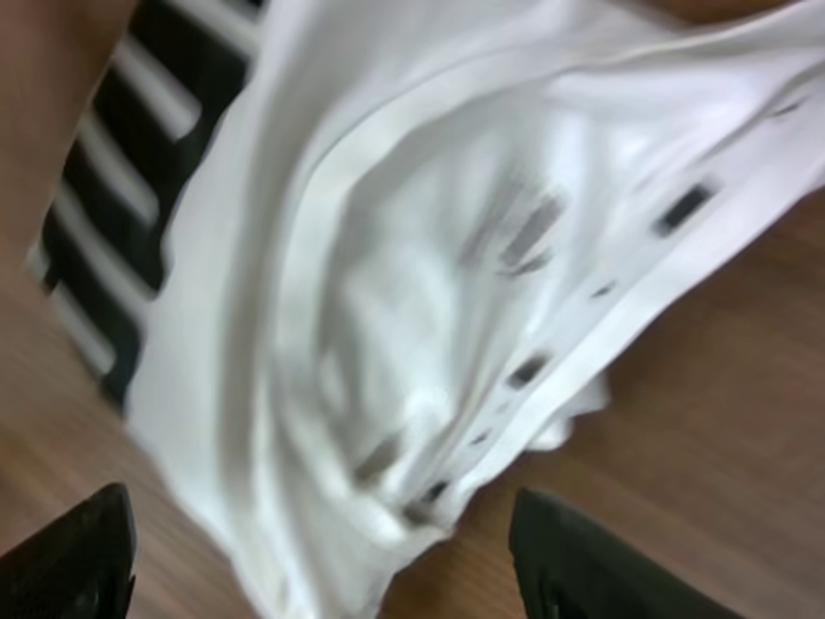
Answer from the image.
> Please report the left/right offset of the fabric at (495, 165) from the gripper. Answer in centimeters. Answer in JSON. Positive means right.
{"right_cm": 5.0}
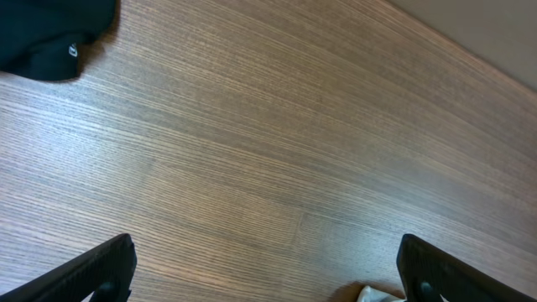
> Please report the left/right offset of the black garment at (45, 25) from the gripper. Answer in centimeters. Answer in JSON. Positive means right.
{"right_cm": -18.3}
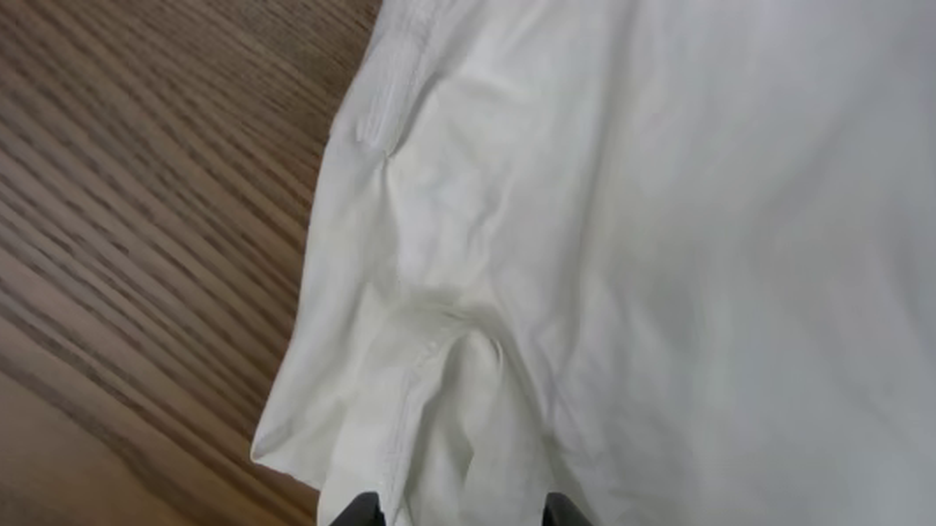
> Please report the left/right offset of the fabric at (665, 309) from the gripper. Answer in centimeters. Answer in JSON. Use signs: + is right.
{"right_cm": 6.5}
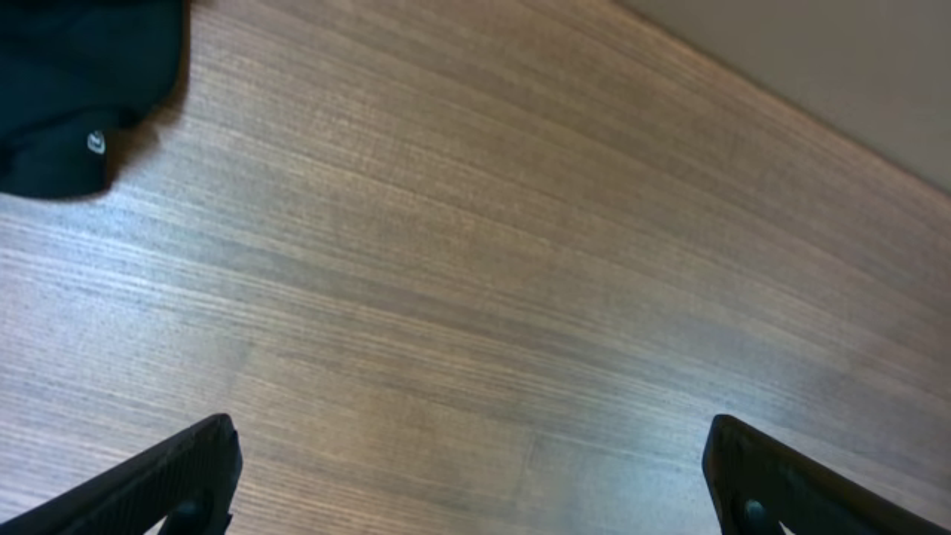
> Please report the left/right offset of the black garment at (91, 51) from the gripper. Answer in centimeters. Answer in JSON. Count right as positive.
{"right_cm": -17.7}
